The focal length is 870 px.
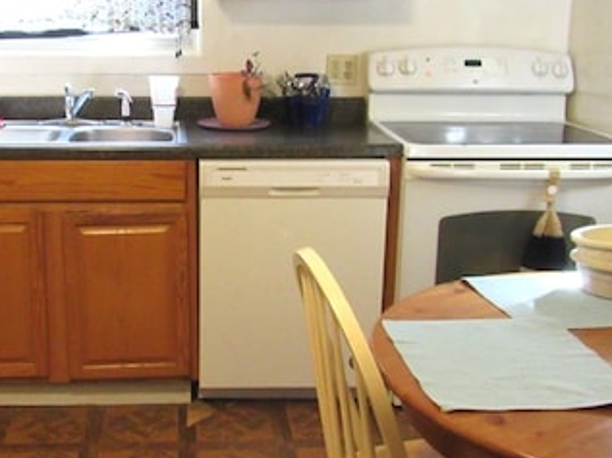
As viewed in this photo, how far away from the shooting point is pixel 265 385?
9.27 feet

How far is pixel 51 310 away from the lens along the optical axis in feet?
8.77

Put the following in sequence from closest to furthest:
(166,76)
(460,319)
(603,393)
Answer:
1. (603,393)
2. (460,319)
3. (166,76)

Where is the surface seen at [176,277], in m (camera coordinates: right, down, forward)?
(-0.40, 0.15, 2.70)

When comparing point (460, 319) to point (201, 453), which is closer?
point (460, 319)

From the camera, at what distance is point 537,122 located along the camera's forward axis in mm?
3211

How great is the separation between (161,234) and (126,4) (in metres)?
0.88

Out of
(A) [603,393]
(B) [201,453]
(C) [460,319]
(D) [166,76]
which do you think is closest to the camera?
(A) [603,393]

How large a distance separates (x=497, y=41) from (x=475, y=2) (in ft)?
0.53

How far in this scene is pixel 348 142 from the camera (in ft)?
8.85

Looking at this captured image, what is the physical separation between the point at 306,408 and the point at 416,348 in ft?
4.81

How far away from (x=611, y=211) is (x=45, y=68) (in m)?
1.93

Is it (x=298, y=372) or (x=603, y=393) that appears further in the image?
(x=298, y=372)

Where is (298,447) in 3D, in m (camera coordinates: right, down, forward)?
(-0.03, 0.64, 2.62)

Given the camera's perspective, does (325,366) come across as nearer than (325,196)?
Yes

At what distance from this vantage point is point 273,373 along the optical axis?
2.82 m

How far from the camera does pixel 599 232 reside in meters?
1.76

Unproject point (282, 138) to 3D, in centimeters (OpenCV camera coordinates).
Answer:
(-8, -29, 276)

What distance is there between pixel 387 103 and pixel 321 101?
27 centimetres

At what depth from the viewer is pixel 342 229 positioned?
271cm

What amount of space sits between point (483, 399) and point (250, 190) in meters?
1.47

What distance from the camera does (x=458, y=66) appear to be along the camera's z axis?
10.3ft

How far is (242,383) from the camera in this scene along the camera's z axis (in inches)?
111
